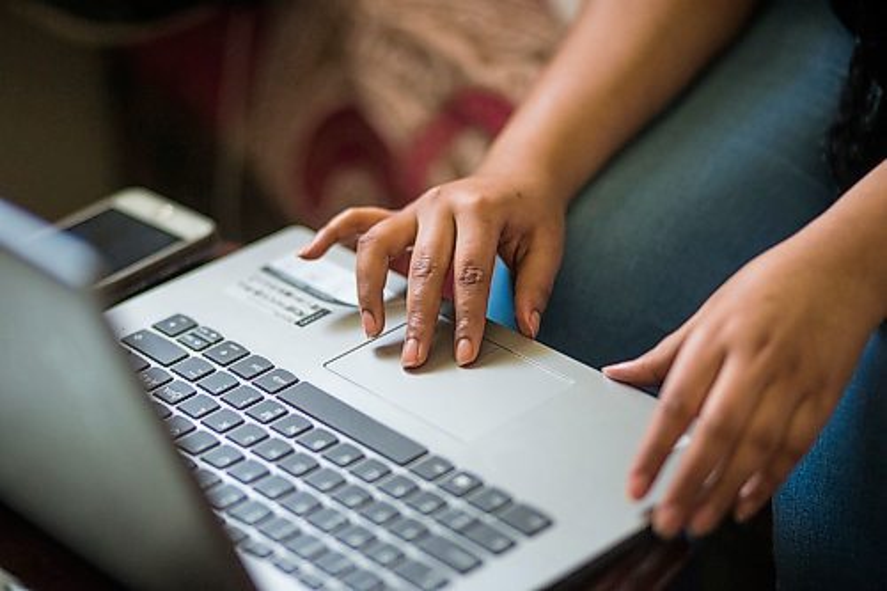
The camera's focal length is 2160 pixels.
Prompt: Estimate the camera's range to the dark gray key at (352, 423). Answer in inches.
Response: 41 inches

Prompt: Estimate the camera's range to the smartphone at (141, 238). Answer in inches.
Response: 50 inches

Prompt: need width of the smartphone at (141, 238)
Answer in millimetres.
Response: 60 millimetres

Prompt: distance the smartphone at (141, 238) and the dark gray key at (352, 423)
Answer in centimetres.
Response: 28 centimetres

